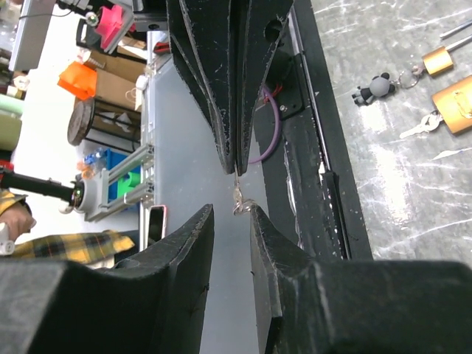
If the robot was trying to centre the key at (431, 121), did its aim overshoot to the left?

yes

Would the key at (431, 121) get closer to the centre if the camera's view shifted right?

yes

